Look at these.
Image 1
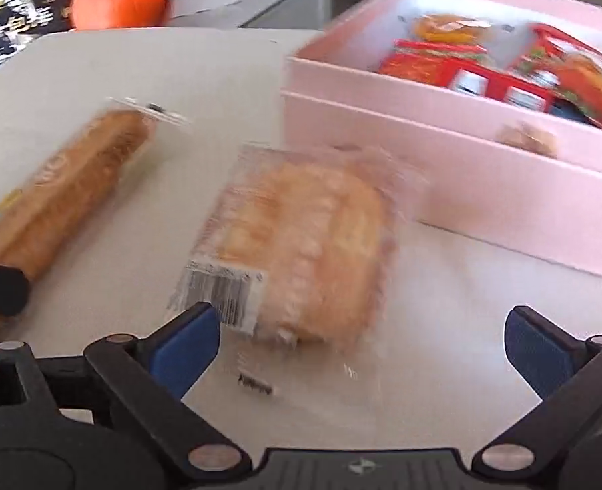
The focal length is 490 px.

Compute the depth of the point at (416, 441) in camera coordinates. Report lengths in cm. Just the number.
14.9
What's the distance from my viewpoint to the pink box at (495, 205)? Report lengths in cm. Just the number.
19.2
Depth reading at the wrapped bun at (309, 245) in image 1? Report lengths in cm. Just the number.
16.0
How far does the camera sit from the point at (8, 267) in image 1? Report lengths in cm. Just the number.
16.5
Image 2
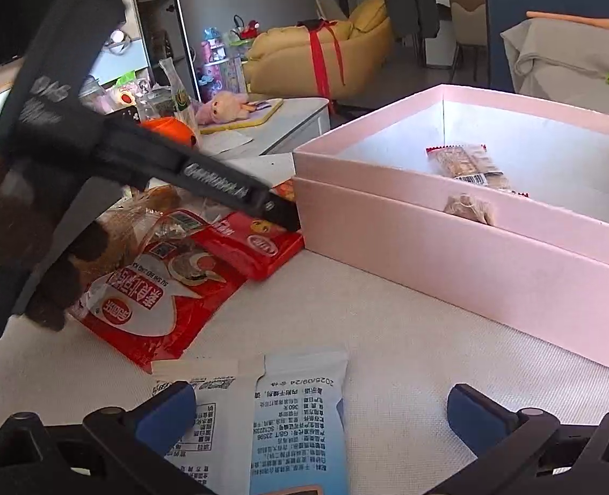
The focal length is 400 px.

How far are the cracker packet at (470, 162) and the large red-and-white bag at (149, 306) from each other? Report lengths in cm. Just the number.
23.6
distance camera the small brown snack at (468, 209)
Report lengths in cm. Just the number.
14.6
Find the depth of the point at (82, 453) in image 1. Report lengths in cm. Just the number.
5.9
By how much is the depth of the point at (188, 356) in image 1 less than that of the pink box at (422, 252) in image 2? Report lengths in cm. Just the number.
7.0
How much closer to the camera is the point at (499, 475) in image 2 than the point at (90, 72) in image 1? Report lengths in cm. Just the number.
29.6
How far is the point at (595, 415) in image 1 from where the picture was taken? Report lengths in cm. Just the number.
6.3
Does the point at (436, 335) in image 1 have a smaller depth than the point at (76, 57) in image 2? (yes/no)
no
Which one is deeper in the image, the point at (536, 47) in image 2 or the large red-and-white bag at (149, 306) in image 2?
point at (536, 47) in image 2
